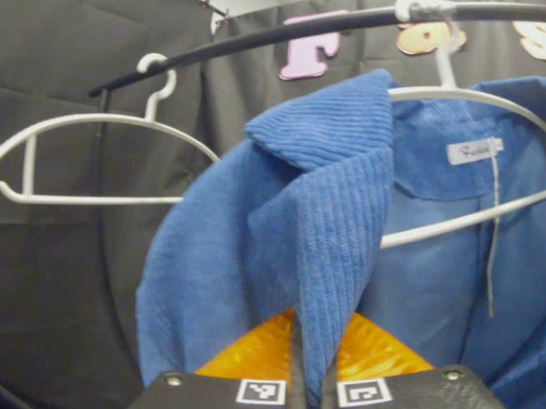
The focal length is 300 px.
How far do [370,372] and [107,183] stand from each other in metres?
0.987

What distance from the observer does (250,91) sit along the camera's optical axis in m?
1.015

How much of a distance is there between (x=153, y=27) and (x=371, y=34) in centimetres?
85.9

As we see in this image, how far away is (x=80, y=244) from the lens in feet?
2.624

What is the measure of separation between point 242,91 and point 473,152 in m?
0.991

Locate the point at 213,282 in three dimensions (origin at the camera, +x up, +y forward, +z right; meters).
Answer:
(-0.044, 0.139, -0.030)

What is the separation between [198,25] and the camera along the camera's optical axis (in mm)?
1097

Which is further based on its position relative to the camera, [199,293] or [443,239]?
[443,239]

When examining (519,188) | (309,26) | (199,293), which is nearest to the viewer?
(199,293)

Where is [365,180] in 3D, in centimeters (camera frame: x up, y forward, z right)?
(1.0, 11.5, 3.7)

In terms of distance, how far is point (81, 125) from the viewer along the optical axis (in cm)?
77.4

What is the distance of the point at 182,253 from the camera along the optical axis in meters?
0.144

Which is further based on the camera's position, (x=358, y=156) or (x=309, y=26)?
(x=309, y=26)

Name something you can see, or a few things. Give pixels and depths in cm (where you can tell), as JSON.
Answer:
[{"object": "black rail", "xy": [362, 21], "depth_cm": 18.5}, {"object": "blue ribbed garment", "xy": [305, 218], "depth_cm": 11.3}, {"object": "empty white hanger", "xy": [83, 158]}]

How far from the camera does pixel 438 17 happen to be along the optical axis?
15.4 centimetres

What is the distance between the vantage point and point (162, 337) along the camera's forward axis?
13.3 cm

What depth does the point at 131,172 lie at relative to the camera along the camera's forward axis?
36.88 inches

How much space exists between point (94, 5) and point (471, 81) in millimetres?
1318
